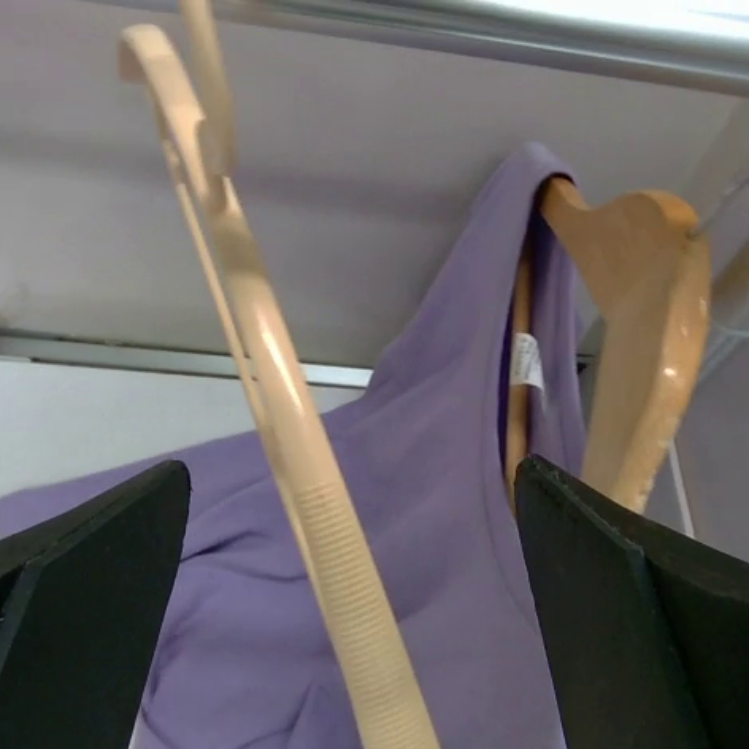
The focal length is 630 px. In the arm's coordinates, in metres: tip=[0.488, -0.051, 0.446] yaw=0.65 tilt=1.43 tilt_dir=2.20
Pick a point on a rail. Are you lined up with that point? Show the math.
Rail: pixel (545, 34)
Where the gripper would land if lowered straight down: (346, 489)
Gap right in the image ≈ 0.032 m
Gap up in the image ≈ 0.057 m
Image right, in the arm's axes = (cos(yaw), sin(yaw)) = (cos(0.65), sin(0.65)) = (0.796, 0.605)
Image up, in the arm's axes = (-sin(yaw), cos(yaw)) = (-0.605, 0.796)
Move = gap right × image right + gap up × image up = 0.032 × (0.796, 0.605) + 0.057 × (-0.605, 0.796) = (-0.009, 0.065) m
New position = tip + move = (0.488, -0.051) + (-0.009, 0.065) = (0.479, 0.014) m
Distance to move = √((-0.009)² + 0.065²) = 0.066 m
Lined up (within 0.02 m)? 0.066 ≥ 0.02, so no
